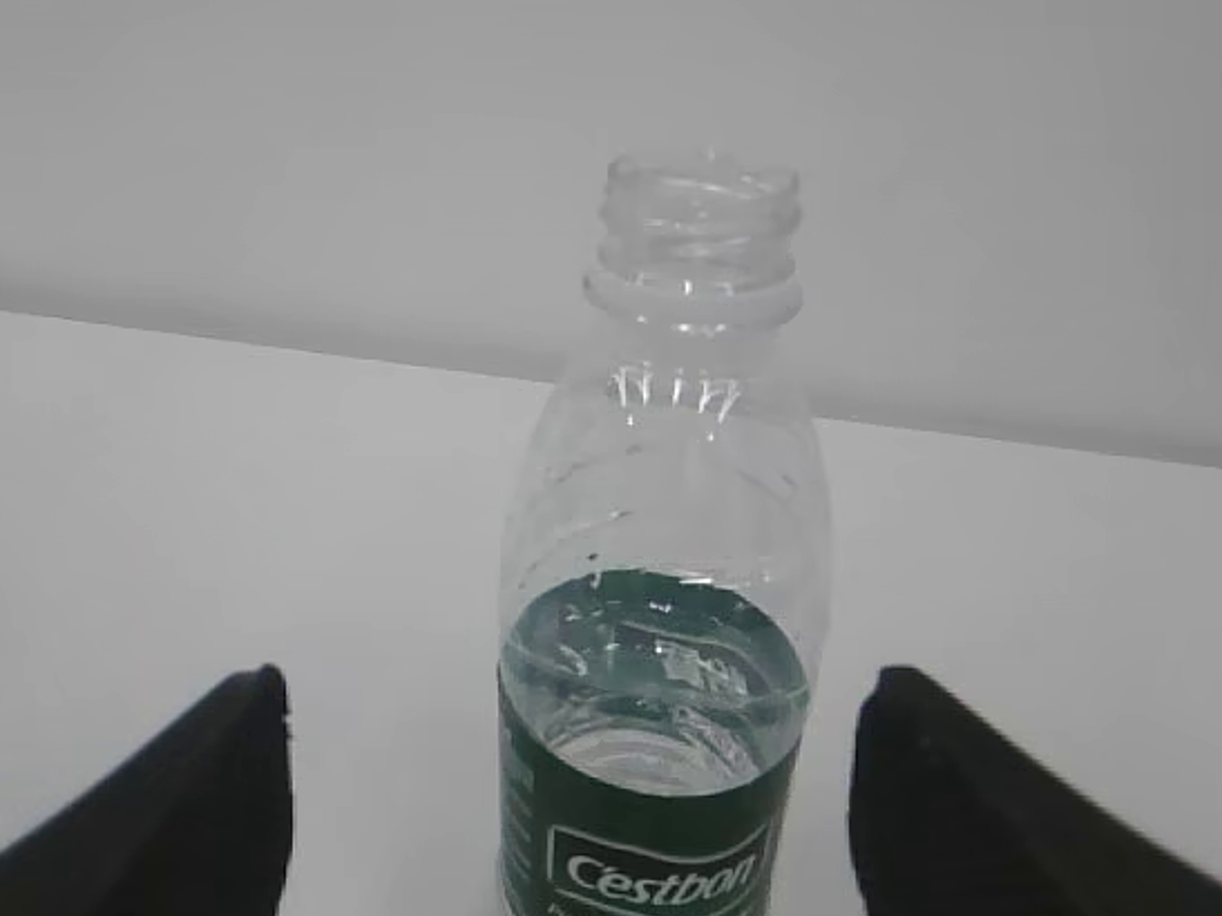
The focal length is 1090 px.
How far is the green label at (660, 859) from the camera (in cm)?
20.8
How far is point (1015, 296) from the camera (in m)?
0.42
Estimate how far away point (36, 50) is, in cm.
44.7
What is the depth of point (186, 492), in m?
0.40
